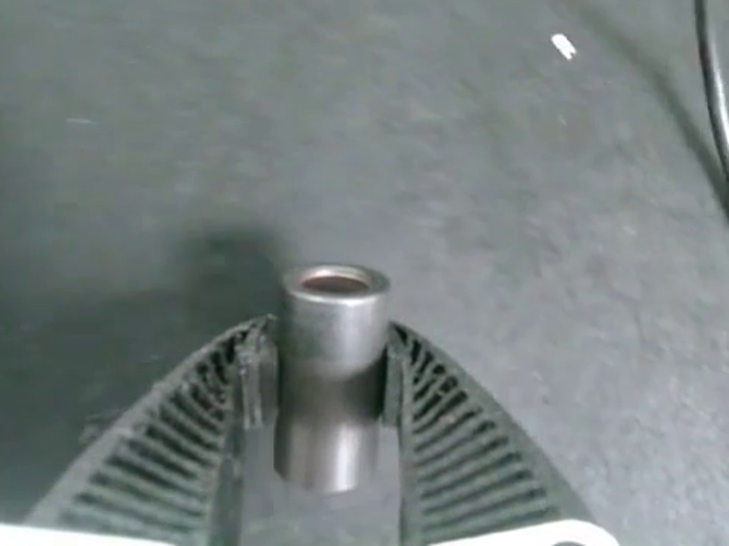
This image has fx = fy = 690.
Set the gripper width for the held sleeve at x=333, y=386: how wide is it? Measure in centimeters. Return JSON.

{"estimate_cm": 1.8}

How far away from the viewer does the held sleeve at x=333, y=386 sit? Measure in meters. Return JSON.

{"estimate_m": 0.116}

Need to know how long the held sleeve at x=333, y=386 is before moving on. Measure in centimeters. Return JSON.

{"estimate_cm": 4.0}

